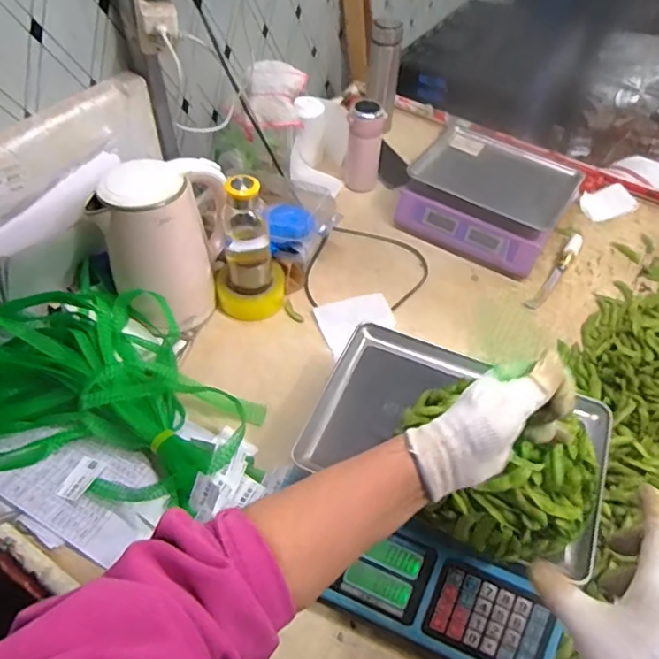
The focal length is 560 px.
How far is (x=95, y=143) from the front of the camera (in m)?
0.84

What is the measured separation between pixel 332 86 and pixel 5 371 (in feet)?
3.41

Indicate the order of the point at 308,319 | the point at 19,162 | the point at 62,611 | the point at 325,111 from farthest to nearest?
the point at 325,111 → the point at 308,319 → the point at 19,162 → the point at 62,611

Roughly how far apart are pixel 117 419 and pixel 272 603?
18.18 inches

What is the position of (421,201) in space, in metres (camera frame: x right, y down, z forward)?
(0.170, -0.236, 1.030)

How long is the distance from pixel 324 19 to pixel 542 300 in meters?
0.82

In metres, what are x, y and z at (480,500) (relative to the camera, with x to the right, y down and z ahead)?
(0.145, 0.164, 0.531)

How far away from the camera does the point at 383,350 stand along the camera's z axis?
74.1cm

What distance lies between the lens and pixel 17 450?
2.410 feet

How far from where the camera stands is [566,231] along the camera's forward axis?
1.09m

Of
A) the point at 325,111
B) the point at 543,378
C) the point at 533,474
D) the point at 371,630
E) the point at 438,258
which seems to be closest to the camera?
the point at 543,378

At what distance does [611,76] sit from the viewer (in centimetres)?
188.3

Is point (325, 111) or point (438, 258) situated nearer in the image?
point (438, 258)

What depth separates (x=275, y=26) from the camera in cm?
114.5

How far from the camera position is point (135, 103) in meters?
0.87

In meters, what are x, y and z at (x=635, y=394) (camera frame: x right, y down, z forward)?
(0.430, 0.092, 0.778)

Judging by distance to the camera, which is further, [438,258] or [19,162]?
[438,258]

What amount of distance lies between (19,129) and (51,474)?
0.47m

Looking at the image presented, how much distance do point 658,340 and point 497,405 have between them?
58.0 centimetres

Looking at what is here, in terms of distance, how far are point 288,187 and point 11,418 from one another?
25.15 inches

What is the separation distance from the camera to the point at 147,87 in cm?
87.5

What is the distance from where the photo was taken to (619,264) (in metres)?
1.05

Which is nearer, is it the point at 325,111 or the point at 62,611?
the point at 62,611
